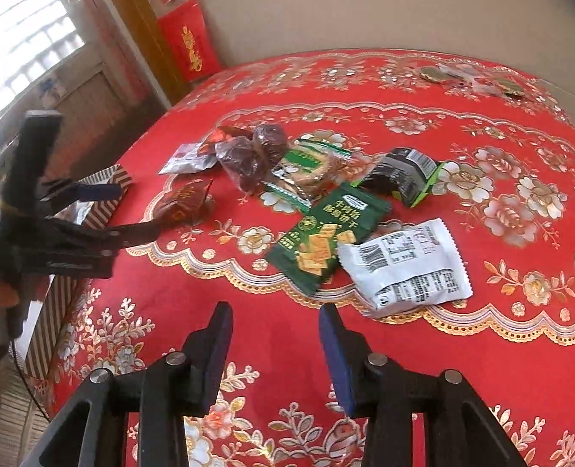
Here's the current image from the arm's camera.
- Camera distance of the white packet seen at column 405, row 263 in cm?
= 14.9
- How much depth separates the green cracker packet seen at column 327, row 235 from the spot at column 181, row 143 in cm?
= 18.9
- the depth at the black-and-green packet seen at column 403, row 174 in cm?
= 17.9
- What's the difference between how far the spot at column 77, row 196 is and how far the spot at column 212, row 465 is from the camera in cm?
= 8.0
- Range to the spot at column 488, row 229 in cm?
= 16.2
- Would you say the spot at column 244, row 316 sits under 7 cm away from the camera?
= no
